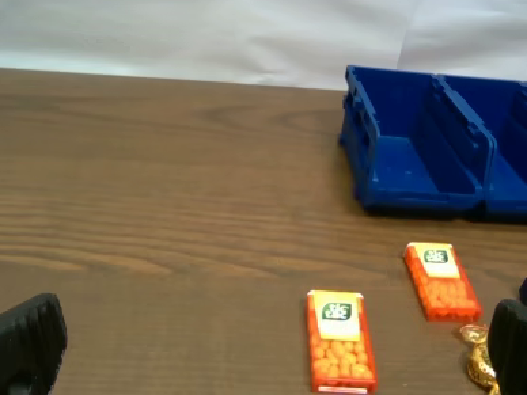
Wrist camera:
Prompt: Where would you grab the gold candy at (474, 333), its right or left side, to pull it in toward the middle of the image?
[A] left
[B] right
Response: A

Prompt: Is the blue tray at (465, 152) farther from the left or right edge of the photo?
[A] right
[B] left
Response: B

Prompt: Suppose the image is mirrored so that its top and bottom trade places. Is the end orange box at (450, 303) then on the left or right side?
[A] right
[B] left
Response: A

